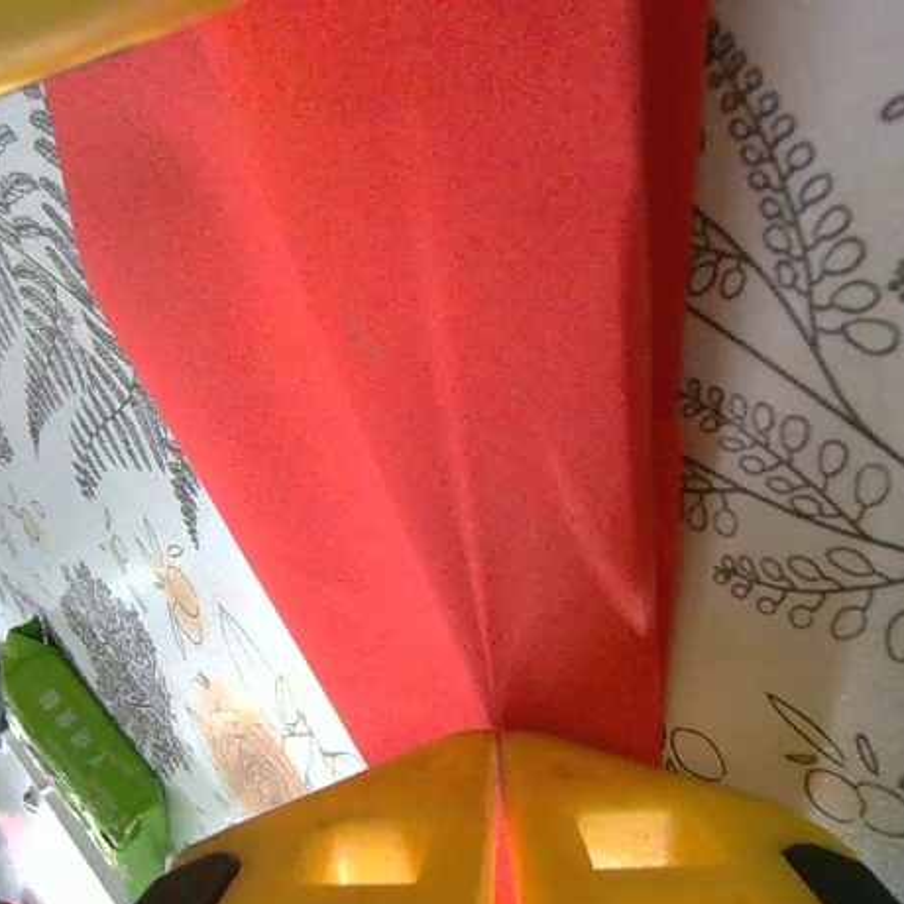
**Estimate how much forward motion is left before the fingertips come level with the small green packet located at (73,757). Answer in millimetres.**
roughly 85 mm

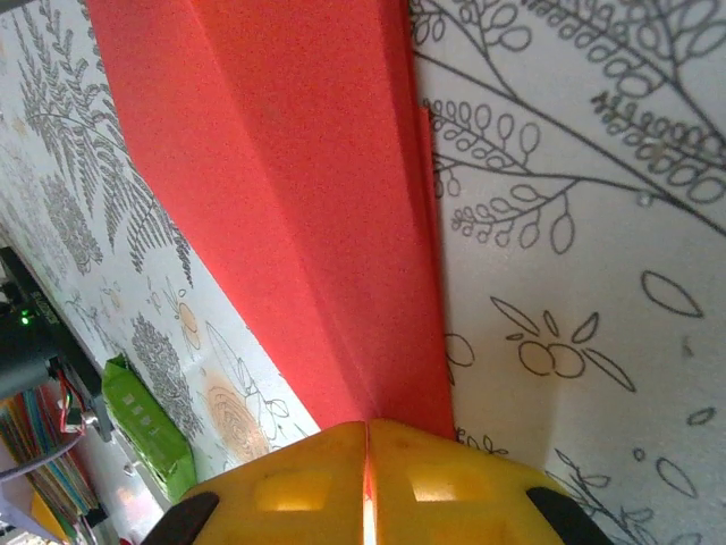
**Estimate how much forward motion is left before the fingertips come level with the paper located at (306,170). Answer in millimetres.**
roughly 5 mm

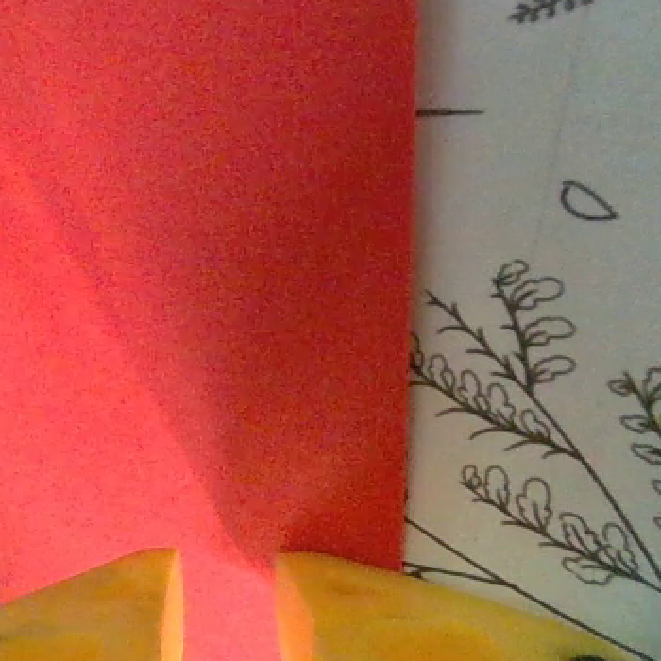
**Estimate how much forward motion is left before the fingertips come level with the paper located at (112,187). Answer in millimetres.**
roughly 9 mm

